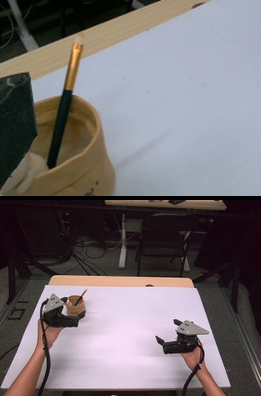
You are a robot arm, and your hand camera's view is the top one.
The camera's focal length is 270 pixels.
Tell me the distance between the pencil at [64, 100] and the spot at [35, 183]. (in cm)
6.2
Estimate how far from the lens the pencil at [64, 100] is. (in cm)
20.0
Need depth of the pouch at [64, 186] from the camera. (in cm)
17.4
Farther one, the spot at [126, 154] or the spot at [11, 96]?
spot at [126, 154]
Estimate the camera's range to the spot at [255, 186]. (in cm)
21.9
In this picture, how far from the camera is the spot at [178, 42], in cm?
37.5
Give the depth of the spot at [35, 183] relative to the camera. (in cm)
16.0
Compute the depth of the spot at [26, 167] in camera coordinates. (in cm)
15.2
